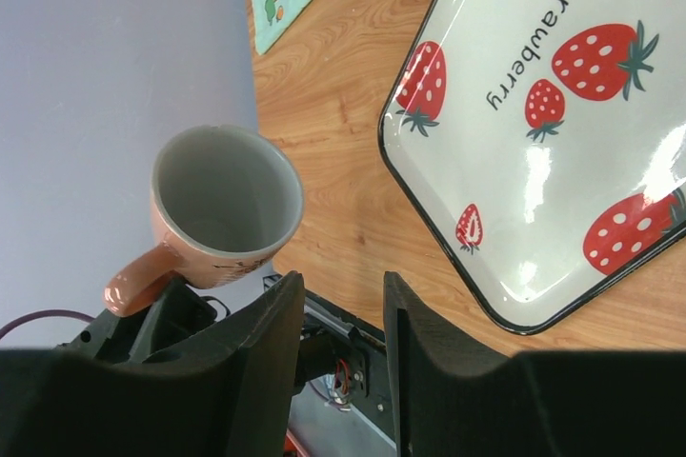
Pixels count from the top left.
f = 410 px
Query: Moving sideways at a steady speed, the white strawberry tray near (575, 119) would exit the picture quickest by heading which way, left or right?
Result: right
Query: Suppose a toy car drives from the mug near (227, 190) straight to the photo's left side. Does it have to cross the middle of the photo?
Result: no
Query: To move the white strawberry tray near (575, 119) farther from the middle of the picture, which way would it have to go, right or left?
Result: right
Query: If the camera rolled a half turn around its lens axis, which side of the image would the mug be on, left or right?
Result: right
